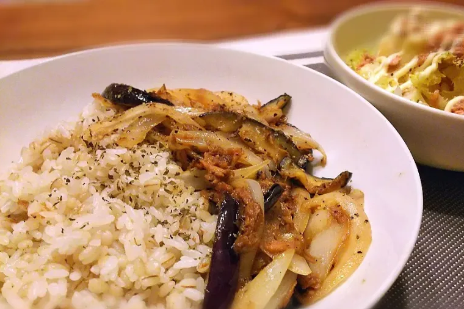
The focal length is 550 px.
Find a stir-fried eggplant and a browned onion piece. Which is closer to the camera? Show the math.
Stir-fried eggplant: at (223, 262), depth ≈ 20.7 cm
Browned onion piece: at (209, 143), depth ≈ 25.5 cm
Compare the depths: 20.7 < 25.5
Closer: stir-fried eggplant
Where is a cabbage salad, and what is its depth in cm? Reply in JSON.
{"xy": [454, 72], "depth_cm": 29.1}
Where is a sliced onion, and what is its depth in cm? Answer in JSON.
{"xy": [348, 248], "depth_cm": 22.4}
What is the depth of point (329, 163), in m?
0.271
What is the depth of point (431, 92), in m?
0.286
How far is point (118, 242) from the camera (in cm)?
22.4
